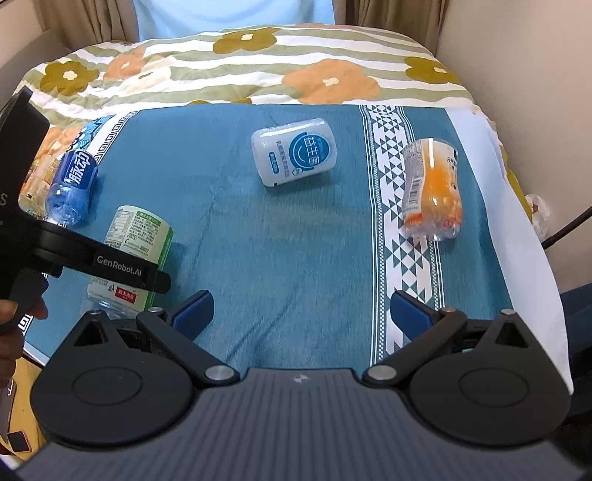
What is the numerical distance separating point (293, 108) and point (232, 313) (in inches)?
11.66

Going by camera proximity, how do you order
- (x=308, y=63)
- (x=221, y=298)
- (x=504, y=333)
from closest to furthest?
(x=504, y=333) < (x=221, y=298) < (x=308, y=63)

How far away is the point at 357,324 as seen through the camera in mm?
220

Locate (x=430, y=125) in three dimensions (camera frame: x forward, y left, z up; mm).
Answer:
(353, -193, 149)

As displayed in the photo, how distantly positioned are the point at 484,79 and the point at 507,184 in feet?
2.956

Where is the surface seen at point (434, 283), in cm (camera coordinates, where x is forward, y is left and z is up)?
(23.5, -12.8, -5.3)

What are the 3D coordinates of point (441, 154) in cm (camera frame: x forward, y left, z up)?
(22.5, -13.2, 6.7)

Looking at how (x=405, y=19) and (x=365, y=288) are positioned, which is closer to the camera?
(x=365, y=288)

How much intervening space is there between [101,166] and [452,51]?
1.368 m

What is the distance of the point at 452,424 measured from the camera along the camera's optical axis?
35 mm

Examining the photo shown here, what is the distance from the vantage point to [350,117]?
363mm

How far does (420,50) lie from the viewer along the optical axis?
92.0cm

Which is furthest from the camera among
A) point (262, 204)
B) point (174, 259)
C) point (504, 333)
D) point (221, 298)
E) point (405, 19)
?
point (405, 19)

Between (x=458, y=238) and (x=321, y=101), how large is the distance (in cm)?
57.1

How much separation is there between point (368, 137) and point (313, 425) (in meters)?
0.346

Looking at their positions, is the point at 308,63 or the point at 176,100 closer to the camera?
the point at 176,100

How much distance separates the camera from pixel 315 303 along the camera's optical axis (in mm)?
231

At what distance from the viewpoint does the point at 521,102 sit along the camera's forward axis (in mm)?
594

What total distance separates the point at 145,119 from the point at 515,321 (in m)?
0.511

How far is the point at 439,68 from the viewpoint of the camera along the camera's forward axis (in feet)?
2.571

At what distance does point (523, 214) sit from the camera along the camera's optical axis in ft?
0.637

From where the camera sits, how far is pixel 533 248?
17.7 centimetres

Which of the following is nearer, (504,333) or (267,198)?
(504,333)
